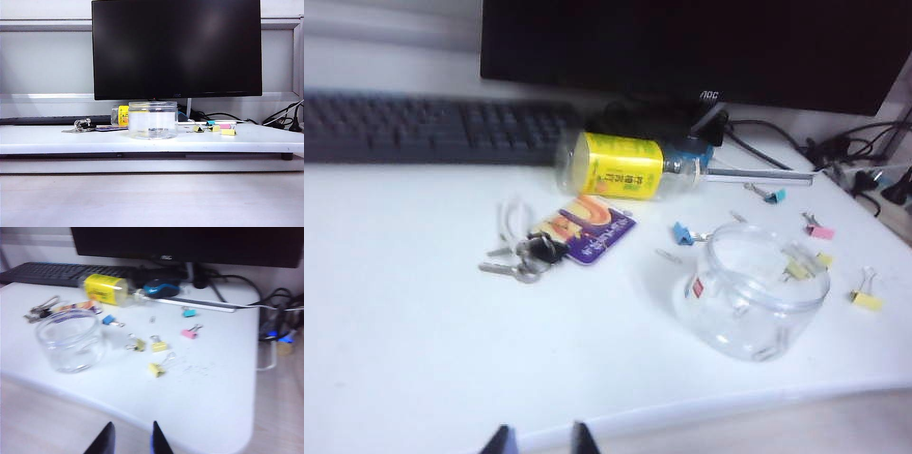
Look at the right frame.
**How much reach is still needed along the approach axis to get level with the box at (755, 296) (cm)? Digits only.**
22.3

**In which lateral direction, left or right, does the box at (755, 296) sit relative to the gripper?**
right

**Measured only along the gripper's pointing direction, how far away from the fingertips is the yellow label at (625, 165) (cm)? Digits only.**
40.5

**How much do the fingers need to go left or right to get in line with the yellow label at (625, 165) (cm)? Digits only. Count left as positive.**
-4.0

